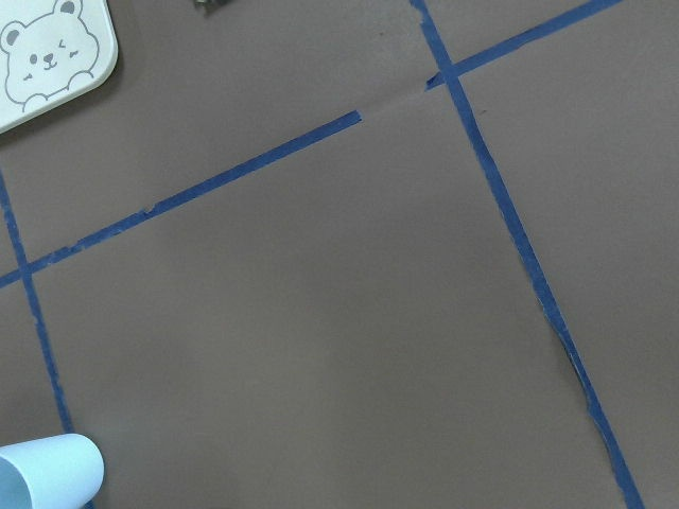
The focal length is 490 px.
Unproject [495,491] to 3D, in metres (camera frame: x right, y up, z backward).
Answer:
(0.107, -0.165, -0.338)

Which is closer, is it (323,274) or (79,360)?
(323,274)

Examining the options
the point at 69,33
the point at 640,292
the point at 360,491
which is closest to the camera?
the point at 640,292

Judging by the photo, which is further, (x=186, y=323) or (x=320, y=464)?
(x=186, y=323)

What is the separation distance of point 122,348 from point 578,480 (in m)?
0.358

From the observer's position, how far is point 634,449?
12.63 inches

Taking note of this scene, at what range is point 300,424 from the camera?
1.216ft

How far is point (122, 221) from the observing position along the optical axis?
416 mm

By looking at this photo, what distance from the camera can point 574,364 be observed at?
1.091ft

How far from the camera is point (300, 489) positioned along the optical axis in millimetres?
367

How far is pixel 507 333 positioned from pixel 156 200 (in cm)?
29.7

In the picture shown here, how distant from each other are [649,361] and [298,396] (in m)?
0.244

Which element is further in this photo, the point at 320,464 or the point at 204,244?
the point at 204,244

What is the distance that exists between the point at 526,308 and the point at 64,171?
0.400 m

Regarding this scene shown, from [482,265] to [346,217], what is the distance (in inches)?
4.17

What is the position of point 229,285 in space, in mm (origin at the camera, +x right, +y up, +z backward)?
(-89, -26, -391)

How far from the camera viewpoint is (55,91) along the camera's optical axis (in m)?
0.438

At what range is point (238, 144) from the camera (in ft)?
1.307

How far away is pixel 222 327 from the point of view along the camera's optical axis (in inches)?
15.36

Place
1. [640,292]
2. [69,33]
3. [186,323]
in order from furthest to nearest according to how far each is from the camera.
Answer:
[69,33] → [186,323] → [640,292]

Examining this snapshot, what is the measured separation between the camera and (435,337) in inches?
13.93

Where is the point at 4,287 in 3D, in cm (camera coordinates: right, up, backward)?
(-30.1, -3.1, -43.8)

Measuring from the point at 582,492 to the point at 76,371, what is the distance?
400 millimetres
